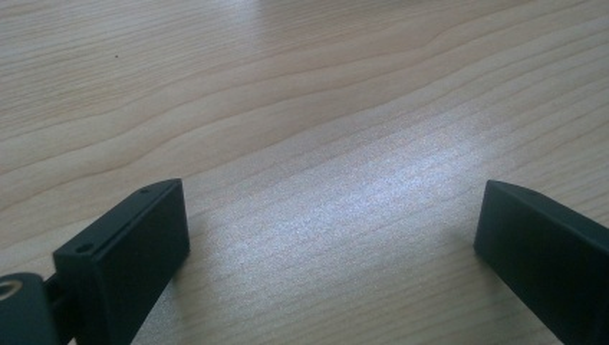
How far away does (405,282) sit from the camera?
0.315 ft

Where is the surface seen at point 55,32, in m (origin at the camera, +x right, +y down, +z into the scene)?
(-0.116, -0.066, 0.145)

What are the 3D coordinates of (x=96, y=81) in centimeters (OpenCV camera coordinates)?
(-8.8, -3.9, 13.1)

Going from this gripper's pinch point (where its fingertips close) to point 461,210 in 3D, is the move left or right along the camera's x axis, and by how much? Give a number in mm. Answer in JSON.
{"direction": "right", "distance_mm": 44}

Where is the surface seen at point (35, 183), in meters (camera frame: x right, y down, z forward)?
(-0.095, 0.004, 0.109)

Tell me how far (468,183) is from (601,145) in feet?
0.18

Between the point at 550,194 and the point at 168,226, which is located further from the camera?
the point at 550,194

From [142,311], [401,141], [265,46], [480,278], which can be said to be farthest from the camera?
[265,46]

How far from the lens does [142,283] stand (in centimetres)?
6.7

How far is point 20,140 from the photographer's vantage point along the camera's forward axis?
0.12 metres

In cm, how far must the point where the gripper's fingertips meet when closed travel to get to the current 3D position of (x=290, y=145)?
2.3

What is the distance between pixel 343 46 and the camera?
14.0 centimetres

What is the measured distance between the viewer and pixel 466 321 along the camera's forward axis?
0.299 ft

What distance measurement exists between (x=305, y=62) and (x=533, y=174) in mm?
99

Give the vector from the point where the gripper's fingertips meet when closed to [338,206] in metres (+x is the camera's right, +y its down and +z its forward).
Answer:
(0.002, 0.004, -0.007)

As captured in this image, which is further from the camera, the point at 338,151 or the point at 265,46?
the point at 265,46

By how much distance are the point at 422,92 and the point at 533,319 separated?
0.285 ft

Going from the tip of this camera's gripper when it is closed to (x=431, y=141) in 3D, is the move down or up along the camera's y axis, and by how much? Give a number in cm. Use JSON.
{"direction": "up", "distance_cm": 1.9}

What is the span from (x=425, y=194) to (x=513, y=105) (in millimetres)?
57

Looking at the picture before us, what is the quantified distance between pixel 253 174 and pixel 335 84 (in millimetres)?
52

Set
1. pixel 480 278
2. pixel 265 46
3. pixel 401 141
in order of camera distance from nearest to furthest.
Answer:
1. pixel 480 278
2. pixel 401 141
3. pixel 265 46

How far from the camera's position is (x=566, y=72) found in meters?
0.13

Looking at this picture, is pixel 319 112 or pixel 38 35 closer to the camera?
pixel 319 112

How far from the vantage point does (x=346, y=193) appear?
0.357 feet

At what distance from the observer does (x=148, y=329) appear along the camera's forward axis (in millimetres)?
90

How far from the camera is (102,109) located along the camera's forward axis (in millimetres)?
124
